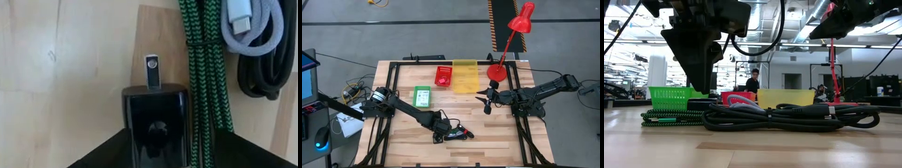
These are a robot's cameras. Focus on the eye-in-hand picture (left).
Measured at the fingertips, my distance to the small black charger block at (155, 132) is 0.01 m.
